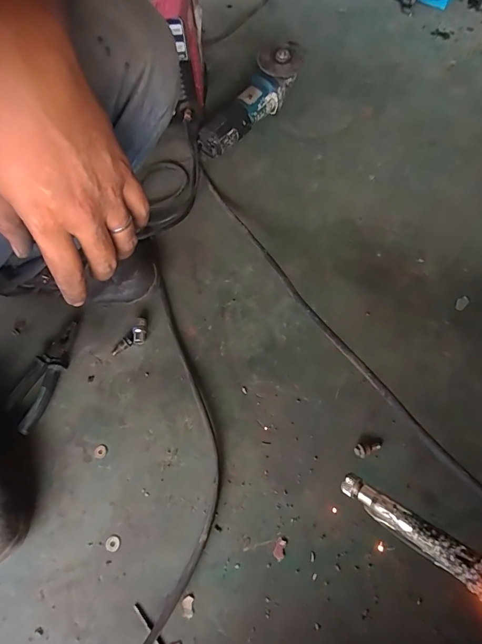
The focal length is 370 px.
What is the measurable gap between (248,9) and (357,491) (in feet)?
3.798

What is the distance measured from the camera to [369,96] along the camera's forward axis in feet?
2.699

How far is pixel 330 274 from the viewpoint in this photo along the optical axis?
2.077 feet

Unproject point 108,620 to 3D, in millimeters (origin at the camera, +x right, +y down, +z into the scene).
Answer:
(-163, 367, 457)

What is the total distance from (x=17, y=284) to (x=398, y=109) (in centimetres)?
80.4

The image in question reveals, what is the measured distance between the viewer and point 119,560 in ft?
1.576

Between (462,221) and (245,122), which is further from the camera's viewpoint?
(245,122)

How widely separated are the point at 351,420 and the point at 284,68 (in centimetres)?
66.9

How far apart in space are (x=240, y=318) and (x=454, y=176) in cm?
48.0

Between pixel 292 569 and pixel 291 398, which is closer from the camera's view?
pixel 292 569

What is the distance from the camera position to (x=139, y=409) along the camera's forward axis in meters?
0.561

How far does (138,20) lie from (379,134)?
2.006ft

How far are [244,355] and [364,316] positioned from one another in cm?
20.4

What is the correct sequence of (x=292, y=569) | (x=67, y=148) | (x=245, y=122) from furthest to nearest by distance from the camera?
(x=245, y=122) → (x=292, y=569) → (x=67, y=148)

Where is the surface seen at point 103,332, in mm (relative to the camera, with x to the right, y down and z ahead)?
(-222, 17, 599)

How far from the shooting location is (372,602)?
45.0 centimetres

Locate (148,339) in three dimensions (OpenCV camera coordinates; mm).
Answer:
(-150, 28, 603)

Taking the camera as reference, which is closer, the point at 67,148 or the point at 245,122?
the point at 67,148

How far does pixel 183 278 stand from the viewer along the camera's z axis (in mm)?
641

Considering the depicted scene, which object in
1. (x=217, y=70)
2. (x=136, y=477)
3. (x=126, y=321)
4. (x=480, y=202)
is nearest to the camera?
(x=136, y=477)

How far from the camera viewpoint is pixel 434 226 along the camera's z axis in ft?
2.189

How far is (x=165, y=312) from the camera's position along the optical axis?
2.012ft

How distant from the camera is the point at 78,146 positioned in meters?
0.219
